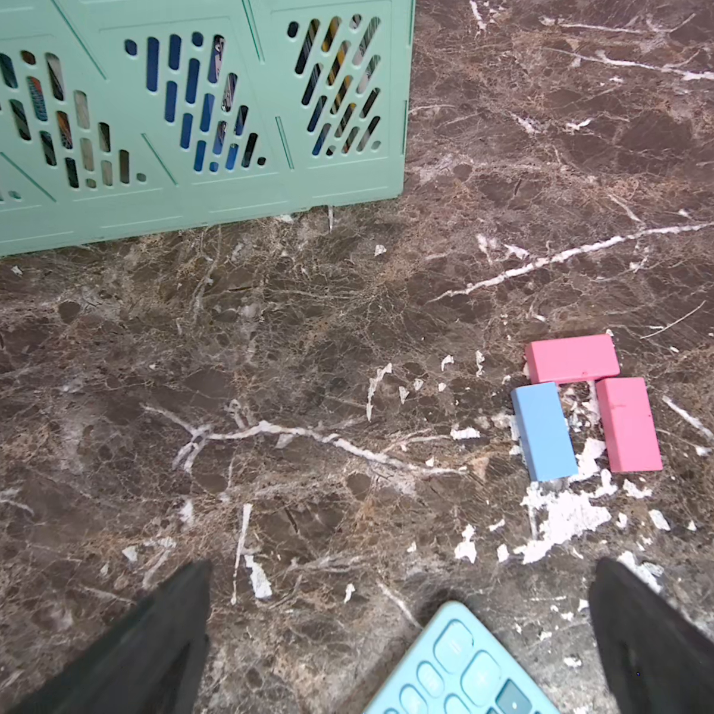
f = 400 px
Prompt: Measured from the gripper's fingertips, which is farther: the green file organizer at (46, 122) or the calculator?
Response: the green file organizer

Prompt: Measured from the gripper's fingertips, which is farther: the blue block at (542, 425) or the pink building block at (622, 395)?
Response: the pink building block

